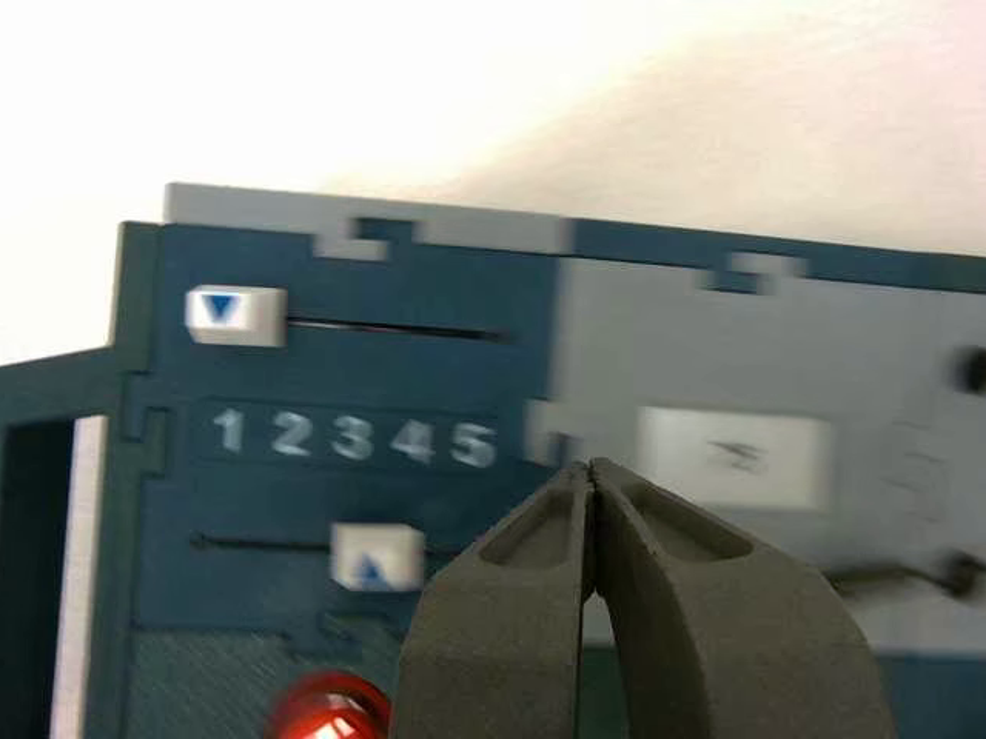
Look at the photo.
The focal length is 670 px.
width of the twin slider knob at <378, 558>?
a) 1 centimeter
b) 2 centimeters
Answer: b
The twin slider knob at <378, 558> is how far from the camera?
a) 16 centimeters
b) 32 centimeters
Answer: a
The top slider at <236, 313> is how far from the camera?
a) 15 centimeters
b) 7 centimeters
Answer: a
